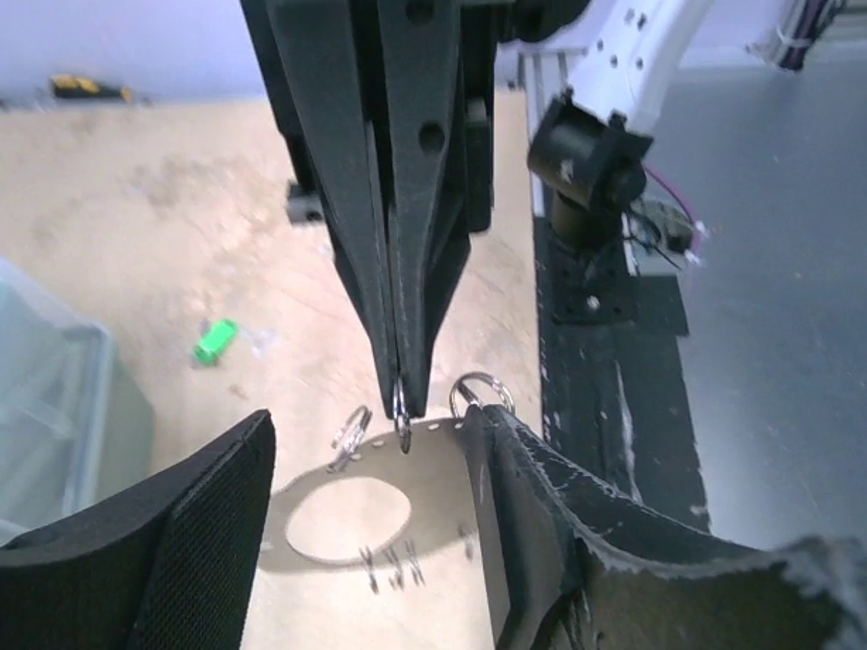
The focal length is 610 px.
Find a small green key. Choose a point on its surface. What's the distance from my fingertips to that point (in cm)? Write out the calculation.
Where the fingertips would meet: pixel (380, 415), depth ~ 14.8 cm
Small green key: pixel (211, 346), depth ~ 54.7 cm
Forward = object depth - fingertip depth = 54.7 - 14.8 = 39.9 cm
Right of the fingertips ~ -17.4 cm
Down from the fingertips ~ 0.4 cm
Distance = sqrt(forward**2 + right**2 + down**2) = sqrt(39.9**2 + (-17.4)**2 + 0.4**2) = 43.5 cm
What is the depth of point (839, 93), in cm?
65.5
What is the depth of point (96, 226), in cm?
66.0
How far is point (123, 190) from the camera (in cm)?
69.0
